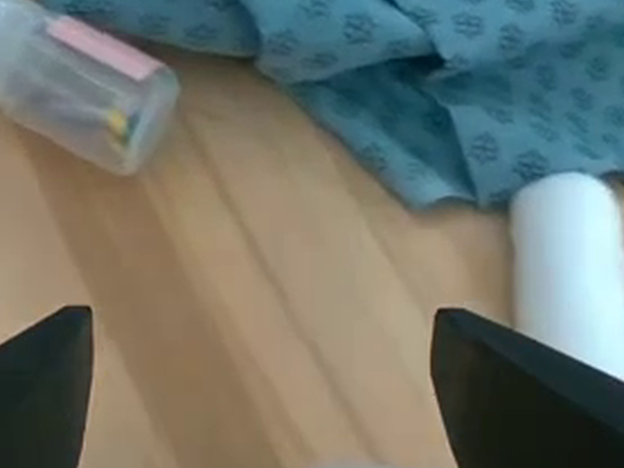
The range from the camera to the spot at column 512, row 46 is 22.7 cm.
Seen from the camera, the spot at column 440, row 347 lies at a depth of 11.0 cm.
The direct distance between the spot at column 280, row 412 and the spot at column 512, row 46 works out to 12.9 cm.
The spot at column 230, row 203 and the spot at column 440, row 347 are 11.6 cm apart.
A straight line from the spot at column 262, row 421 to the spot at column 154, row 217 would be 6.4 cm long.
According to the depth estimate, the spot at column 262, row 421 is 18.7 cm from the camera.
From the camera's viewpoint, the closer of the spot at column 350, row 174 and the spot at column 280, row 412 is the spot at column 280, row 412.
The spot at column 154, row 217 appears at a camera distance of 20.5 cm.
